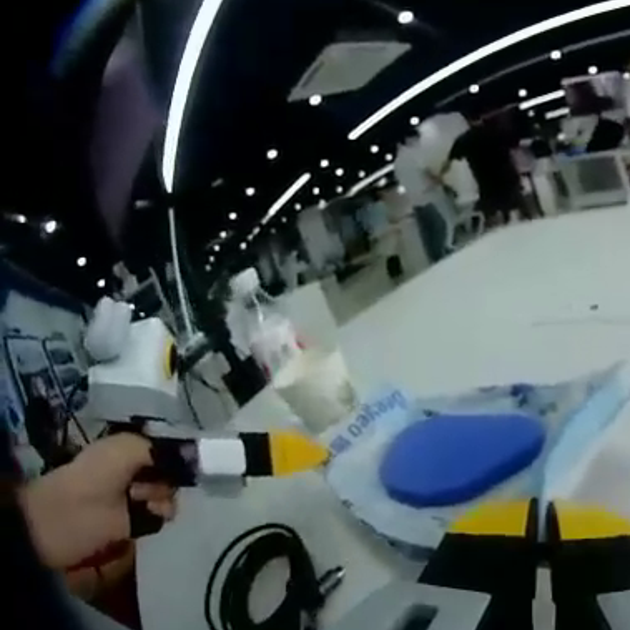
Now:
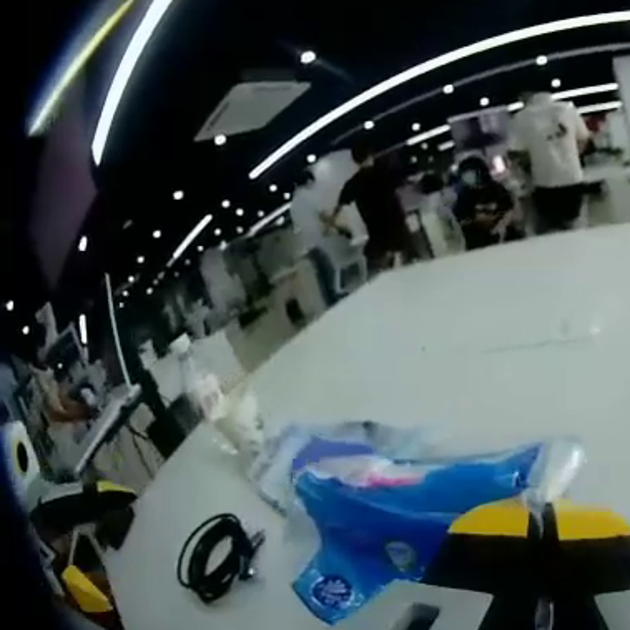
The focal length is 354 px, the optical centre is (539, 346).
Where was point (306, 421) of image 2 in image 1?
[416, 390]
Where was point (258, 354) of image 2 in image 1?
[350, 309]
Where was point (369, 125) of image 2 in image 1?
[475, 89]
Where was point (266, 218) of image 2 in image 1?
[368, 178]
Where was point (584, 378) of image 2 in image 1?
out of view
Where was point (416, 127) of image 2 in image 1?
[523, 93]
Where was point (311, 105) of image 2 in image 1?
[411, 67]
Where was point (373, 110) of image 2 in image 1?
[478, 74]
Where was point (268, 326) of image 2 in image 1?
[366, 281]
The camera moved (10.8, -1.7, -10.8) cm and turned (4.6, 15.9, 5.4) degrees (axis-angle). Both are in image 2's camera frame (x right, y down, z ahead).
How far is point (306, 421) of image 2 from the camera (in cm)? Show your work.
Match in image 1: (416, 390)
Lens distortion: too large to triangulate
Depth by eye ≈ 37.5 cm
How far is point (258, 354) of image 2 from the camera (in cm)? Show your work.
Match in image 1: (350, 309)
Lens distortion: too large to triangulate
Depth by eye ≈ 344.5 cm
